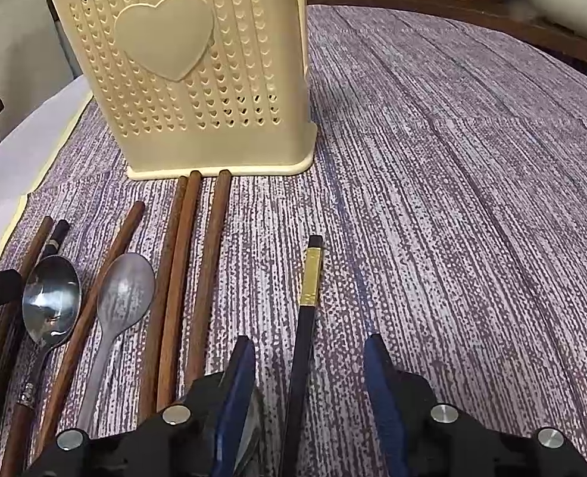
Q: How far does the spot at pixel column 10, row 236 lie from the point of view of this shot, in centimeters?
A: Approximately 22.2 cm
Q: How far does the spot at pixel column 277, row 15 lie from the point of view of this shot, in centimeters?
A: Approximately 14.9 cm
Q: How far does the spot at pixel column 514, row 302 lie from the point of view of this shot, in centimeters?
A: Approximately 14.5 cm
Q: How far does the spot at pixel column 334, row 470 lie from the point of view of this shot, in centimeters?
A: Approximately 11.0 cm
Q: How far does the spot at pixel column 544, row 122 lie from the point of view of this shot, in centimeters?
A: Approximately 24.2 cm
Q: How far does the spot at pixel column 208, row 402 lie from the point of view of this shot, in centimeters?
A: Approximately 8.1 cm
